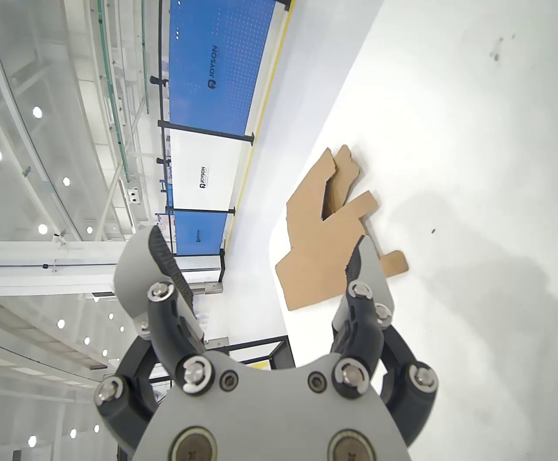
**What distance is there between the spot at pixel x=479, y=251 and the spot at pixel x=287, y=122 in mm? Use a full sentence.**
The real-world distance between the spot at pixel x=479, y=251 and the spot at pixel x=287, y=122 is approximately 2034 mm.

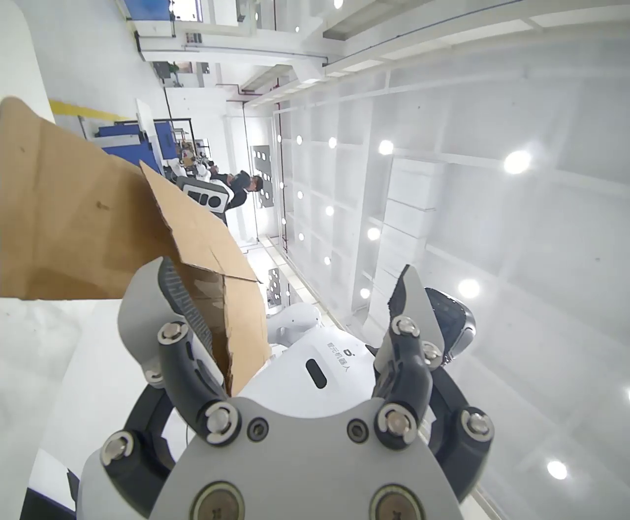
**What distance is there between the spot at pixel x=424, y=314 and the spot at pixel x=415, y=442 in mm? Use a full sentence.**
The real-world distance between the spot at pixel x=424, y=314 and the spot at pixel x=415, y=442 is approximately 52 mm.

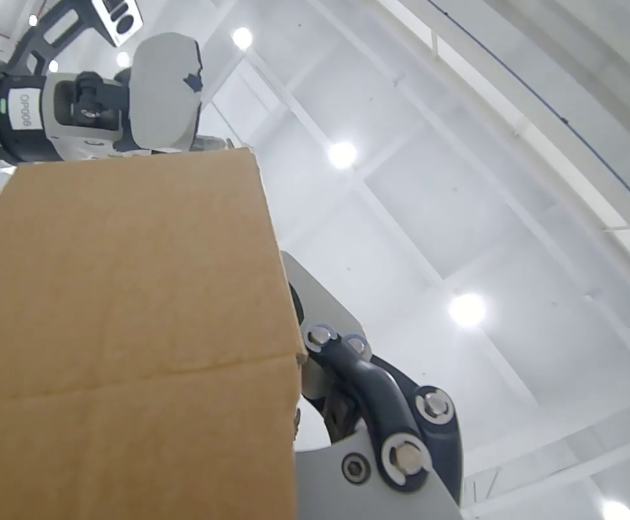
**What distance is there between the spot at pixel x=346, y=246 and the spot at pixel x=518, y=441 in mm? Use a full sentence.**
The real-world distance between the spot at pixel x=346, y=246 and the spot at pixel x=518, y=441 is approximately 4440 mm.

